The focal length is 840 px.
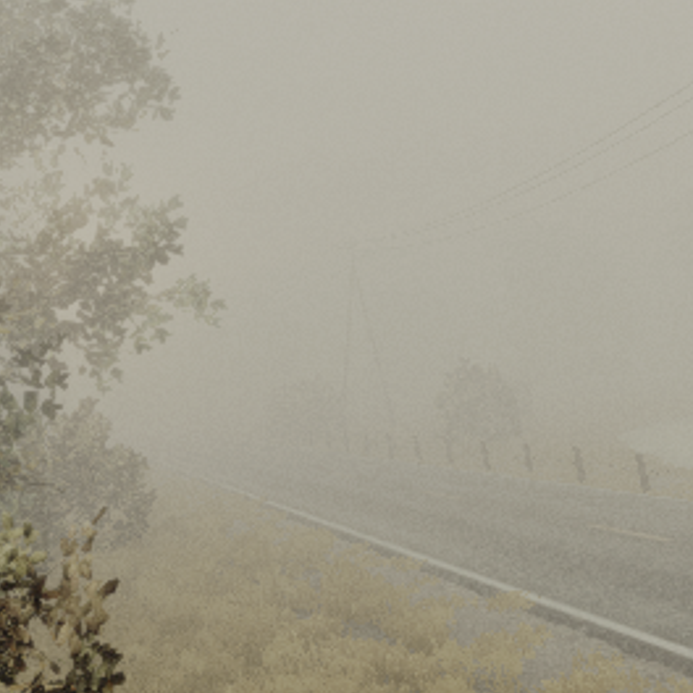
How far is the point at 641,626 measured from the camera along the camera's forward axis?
12539 mm

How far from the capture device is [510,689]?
422 inches

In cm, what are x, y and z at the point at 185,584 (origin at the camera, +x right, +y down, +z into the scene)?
(-305, 414, 1619)

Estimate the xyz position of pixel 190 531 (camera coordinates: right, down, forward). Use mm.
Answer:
(-4241, 4623, 23076)

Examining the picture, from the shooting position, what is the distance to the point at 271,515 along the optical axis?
25.2 m

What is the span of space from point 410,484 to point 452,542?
8841mm

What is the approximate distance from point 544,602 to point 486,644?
76.7 inches

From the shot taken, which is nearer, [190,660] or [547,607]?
[190,660]

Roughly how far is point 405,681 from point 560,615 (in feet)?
9.92

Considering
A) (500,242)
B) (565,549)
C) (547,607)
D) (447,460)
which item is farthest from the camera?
(500,242)

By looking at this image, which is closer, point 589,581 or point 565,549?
point 589,581

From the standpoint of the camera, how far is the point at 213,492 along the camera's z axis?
31.3 m

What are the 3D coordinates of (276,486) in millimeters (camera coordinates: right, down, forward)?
(-2601, 4525, 30326)

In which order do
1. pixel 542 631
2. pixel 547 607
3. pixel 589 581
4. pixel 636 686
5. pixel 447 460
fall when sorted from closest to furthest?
pixel 636 686 → pixel 542 631 → pixel 547 607 → pixel 589 581 → pixel 447 460

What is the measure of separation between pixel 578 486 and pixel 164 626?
13.7 m

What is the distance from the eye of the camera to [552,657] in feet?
39.8

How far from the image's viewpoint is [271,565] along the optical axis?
1719cm

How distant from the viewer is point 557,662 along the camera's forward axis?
11.9 meters

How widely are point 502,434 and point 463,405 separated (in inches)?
96.0

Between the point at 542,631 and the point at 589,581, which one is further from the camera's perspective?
the point at 589,581
